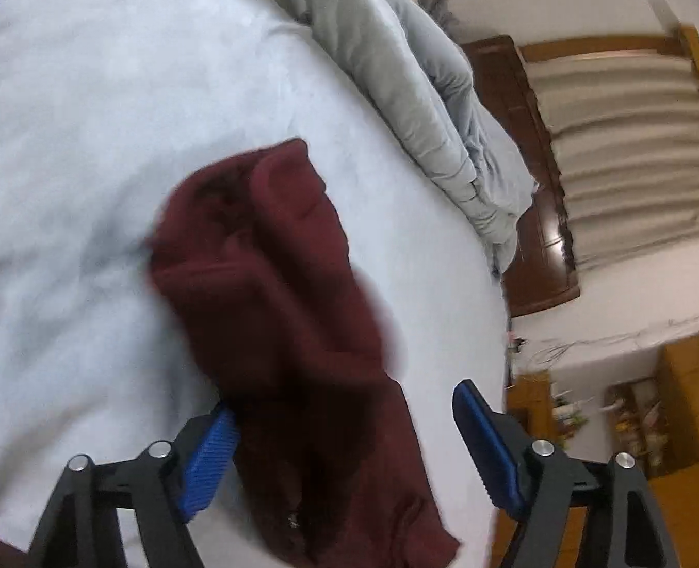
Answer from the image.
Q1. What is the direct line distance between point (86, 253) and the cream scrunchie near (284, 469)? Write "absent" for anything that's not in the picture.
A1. absent

Q2. Who's closer to the camera, point (385, 26) or the headboard? Write "absent" for anything that's not in the picture.
A2. Point (385, 26).

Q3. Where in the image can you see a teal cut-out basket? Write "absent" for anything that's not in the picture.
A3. absent

